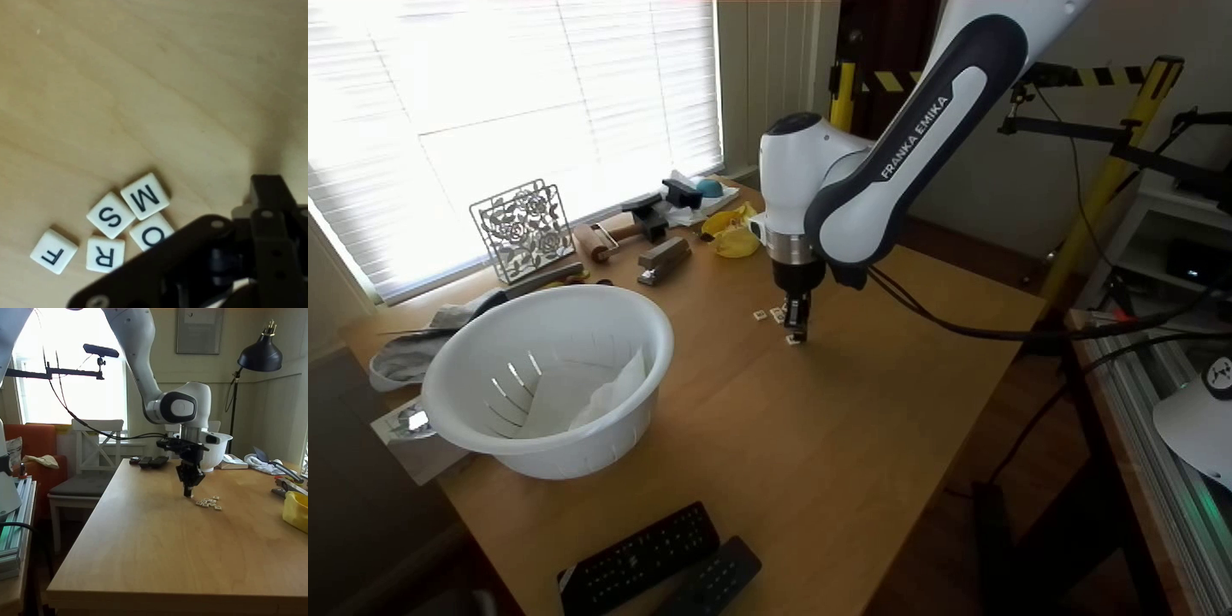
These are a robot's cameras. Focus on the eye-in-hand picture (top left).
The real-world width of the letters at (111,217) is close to 0.019 meters.
